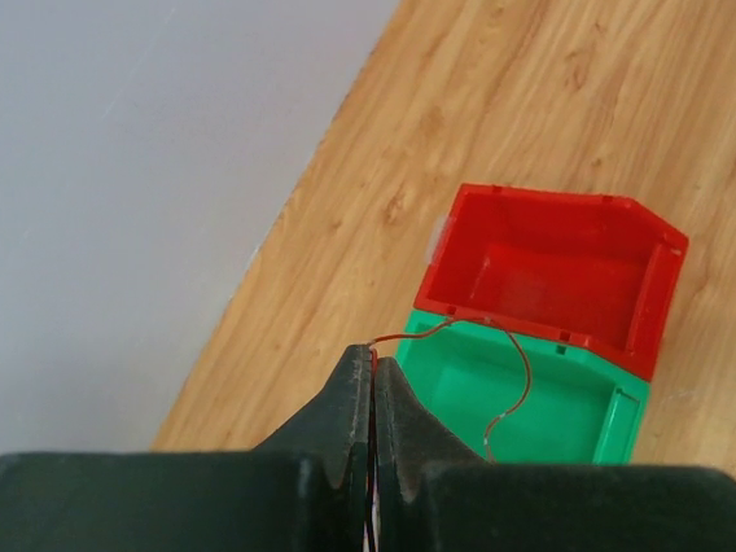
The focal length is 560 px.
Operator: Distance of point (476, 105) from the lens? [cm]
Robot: Around 61.6 centimetres
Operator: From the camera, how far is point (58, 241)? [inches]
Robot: Around 19.4 inches
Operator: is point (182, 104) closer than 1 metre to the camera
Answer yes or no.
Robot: Yes
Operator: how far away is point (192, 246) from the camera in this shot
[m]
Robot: Around 0.602 metres
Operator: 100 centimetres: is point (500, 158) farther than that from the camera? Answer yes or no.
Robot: No
